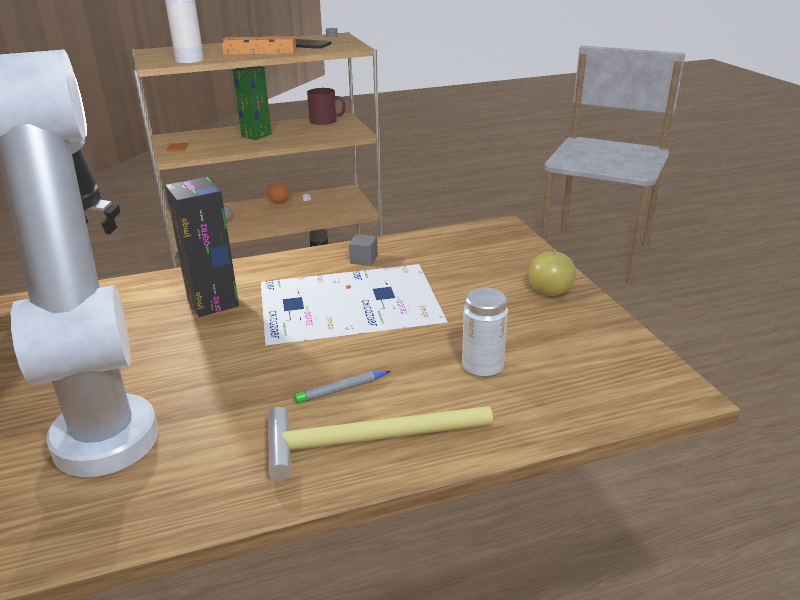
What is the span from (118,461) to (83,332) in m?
0.179

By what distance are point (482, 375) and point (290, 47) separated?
4.358 ft

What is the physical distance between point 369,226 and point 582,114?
2334 mm

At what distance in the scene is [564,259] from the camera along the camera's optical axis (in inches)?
47.25

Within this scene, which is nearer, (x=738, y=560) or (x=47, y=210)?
(x=47, y=210)

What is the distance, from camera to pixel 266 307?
121.6 cm

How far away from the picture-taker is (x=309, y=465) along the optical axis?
88.7cm

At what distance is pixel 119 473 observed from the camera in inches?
34.67

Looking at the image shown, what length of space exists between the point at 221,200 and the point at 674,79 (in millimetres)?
2342

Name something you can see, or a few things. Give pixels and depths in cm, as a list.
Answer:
- marker (338,386): 100.5 cm
- hammer (359,432): 90.7 cm

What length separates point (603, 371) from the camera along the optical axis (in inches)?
41.11

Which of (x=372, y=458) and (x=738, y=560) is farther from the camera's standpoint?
(x=738, y=560)

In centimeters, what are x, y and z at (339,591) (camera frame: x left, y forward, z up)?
(14.5, 170.0, -70.0)

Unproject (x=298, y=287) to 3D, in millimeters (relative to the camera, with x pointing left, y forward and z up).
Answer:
(183, 1274, 22)

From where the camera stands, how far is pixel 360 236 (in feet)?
4.437

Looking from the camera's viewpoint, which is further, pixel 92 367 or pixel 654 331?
pixel 654 331

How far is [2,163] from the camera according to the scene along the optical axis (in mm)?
780

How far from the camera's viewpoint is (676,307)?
278.3 cm
